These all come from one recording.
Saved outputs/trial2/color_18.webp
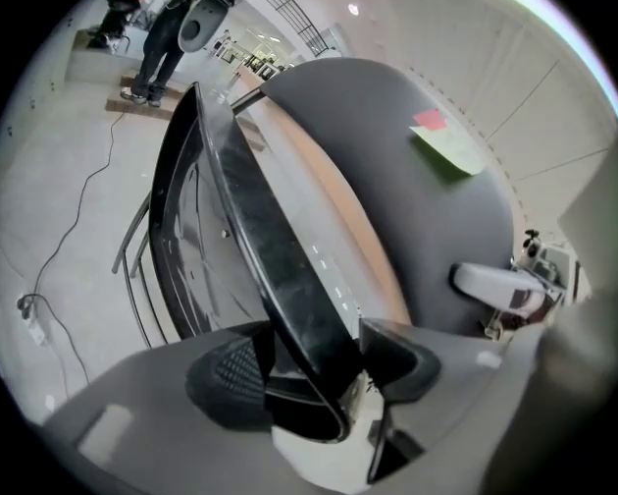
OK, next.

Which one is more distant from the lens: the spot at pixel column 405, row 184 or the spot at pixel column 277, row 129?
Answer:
The spot at pixel column 277, row 129 is deeper.
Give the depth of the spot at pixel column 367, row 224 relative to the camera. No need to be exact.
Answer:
153 mm.
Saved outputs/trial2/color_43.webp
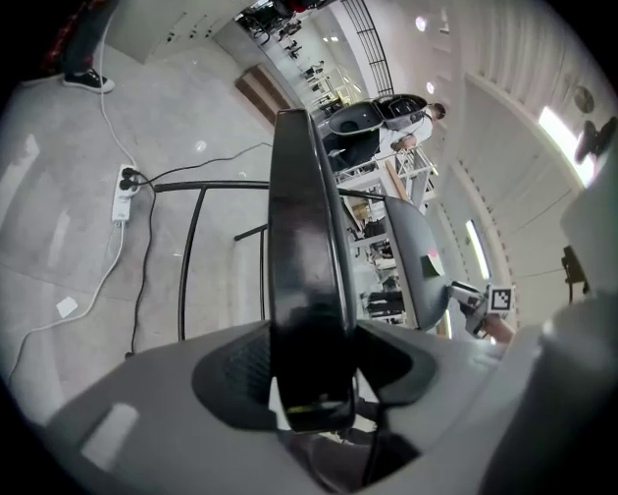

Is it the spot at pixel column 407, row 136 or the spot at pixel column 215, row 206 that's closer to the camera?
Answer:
Closer: the spot at pixel column 215, row 206
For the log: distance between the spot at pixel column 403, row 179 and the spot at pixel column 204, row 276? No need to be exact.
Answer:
Looks like 3084 mm.
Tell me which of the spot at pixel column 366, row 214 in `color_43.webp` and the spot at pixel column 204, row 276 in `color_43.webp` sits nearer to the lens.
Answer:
The spot at pixel column 204, row 276 in `color_43.webp` is closer.
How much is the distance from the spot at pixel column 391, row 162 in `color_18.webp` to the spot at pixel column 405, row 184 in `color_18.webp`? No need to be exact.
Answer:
Roughly 28 mm in a straight line.
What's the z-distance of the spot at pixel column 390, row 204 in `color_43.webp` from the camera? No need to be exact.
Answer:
Around 448 mm.
